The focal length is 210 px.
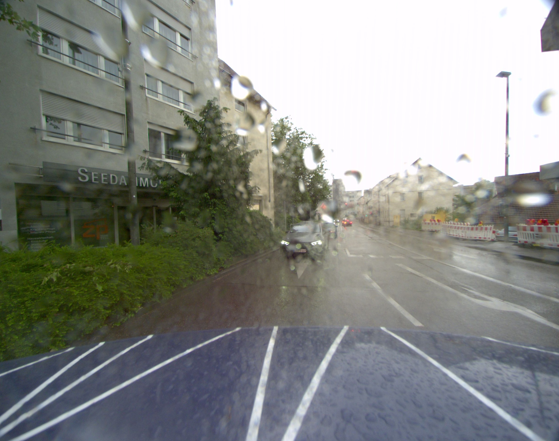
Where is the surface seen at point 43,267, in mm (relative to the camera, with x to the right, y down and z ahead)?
(-3487, 694, 3022)

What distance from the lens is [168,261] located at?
4.49 m

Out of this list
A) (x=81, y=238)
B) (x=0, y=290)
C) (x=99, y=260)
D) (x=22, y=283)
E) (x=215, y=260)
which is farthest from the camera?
(x=81, y=238)

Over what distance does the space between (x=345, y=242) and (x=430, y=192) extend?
2953cm

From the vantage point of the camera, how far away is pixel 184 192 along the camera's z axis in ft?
22.4

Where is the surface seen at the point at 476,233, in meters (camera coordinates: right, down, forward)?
(16.53, 1.06, 17.66)

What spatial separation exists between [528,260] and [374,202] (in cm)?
5038

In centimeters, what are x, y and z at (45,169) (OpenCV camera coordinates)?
(-730, -157, 641)

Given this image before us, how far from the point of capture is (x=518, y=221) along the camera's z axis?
24.0m

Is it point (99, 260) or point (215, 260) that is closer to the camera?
point (99, 260)

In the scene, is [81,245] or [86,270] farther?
[81,245]

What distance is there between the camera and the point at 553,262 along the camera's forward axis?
7565 mm

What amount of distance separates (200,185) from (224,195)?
89cm

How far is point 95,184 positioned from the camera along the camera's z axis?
717 centimetres

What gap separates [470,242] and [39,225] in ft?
76.4

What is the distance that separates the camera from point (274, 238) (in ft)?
39.2

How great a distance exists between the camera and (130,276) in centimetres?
353

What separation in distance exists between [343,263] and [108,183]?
30.1ft

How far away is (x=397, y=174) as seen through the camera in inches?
1791

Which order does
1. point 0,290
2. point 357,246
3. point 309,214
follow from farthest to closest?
point 309,214 > point 357,246 > point 0,290

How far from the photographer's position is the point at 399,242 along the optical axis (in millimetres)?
37232

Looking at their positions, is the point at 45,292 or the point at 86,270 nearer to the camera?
the point at 45,292

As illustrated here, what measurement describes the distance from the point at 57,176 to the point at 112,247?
435 centimetres
